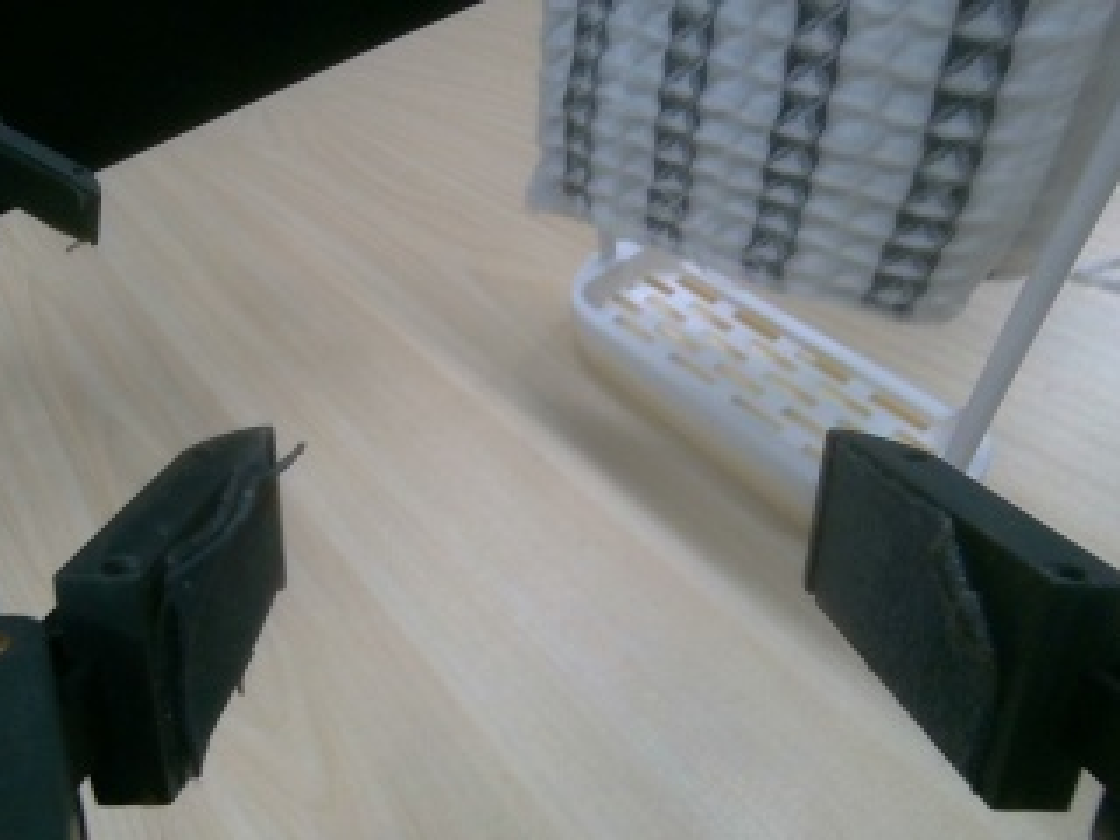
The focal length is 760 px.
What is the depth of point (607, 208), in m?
0.249
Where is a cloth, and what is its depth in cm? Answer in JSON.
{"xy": [838, 120], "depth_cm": 18.1}
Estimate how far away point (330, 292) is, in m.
0.376
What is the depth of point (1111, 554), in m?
0.230
